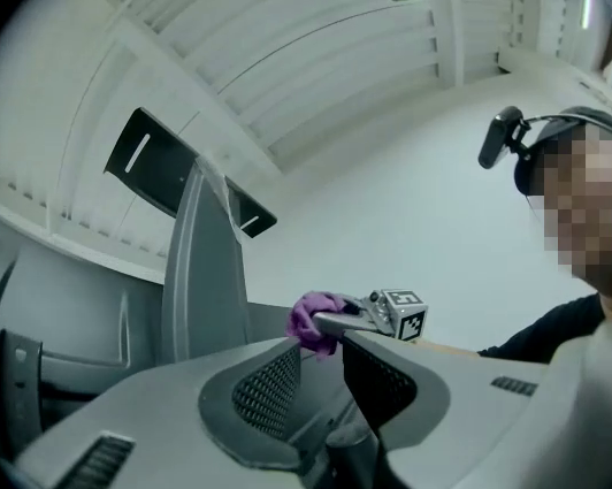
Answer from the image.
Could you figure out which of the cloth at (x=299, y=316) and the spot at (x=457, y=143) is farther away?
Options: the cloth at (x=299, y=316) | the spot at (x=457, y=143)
the spot at (x=457, y=143)
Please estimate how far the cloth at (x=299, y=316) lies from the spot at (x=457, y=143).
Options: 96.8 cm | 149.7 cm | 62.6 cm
149.7 cm
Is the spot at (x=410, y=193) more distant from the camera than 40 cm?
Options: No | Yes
Yes
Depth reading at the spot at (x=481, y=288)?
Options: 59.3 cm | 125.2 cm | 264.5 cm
59.3 cm
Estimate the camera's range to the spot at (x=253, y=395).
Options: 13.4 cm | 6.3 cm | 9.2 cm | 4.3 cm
6.3 cm
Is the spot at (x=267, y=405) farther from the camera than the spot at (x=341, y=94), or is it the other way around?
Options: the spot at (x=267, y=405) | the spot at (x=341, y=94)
the spot at (x=341, y=94)
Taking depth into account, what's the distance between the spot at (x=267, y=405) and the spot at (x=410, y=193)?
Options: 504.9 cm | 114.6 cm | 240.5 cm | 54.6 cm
114.6 cm
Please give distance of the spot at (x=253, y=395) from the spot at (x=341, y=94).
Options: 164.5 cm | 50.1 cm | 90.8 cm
164.5 cm
